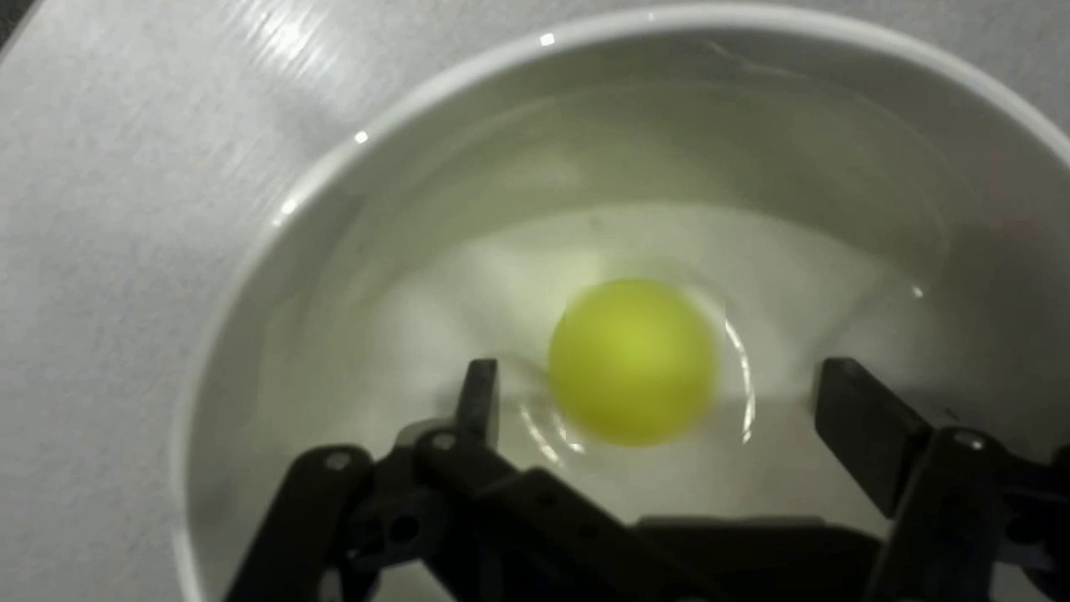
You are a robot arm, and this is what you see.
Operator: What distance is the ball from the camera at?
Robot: About 0.145 metres.
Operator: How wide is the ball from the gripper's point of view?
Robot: I'd say 0.042 metres.
